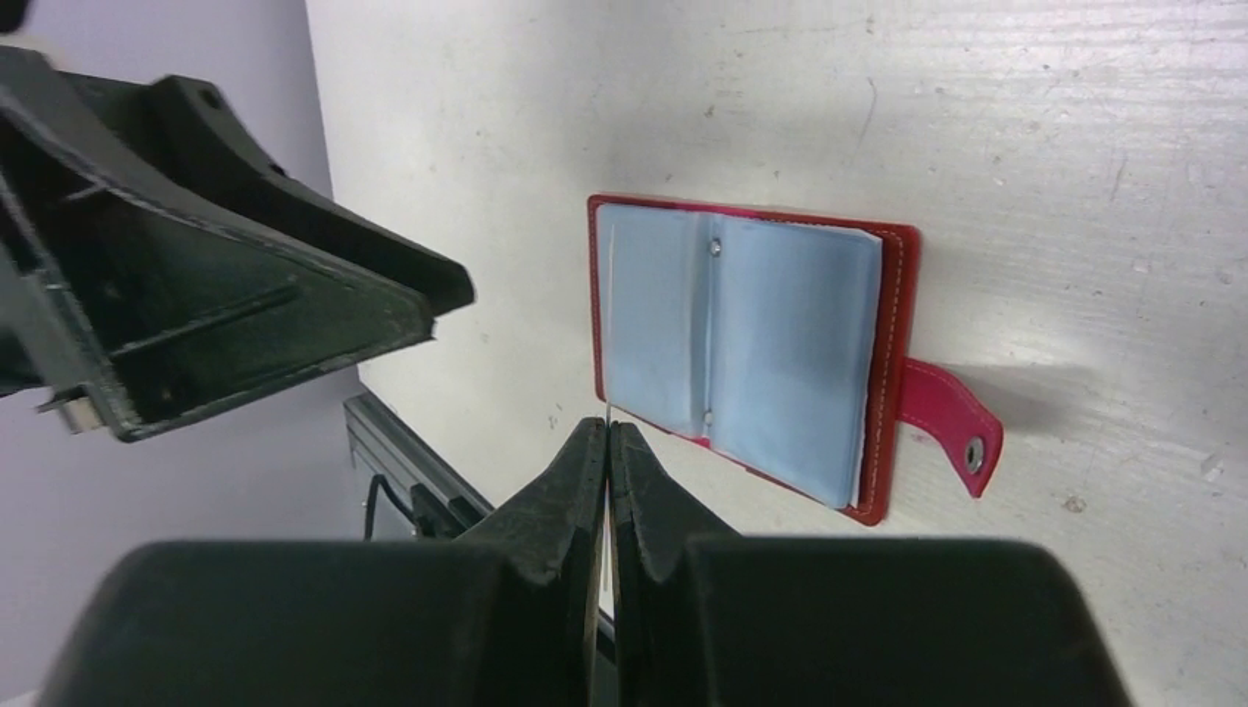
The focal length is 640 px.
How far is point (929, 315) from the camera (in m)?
0.194
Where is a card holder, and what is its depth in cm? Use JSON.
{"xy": [751, 308], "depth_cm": 23.8}
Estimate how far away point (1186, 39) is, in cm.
13.7
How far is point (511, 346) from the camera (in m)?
0.405
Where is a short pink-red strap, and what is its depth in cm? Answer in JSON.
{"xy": [942, 408], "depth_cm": 18.9}
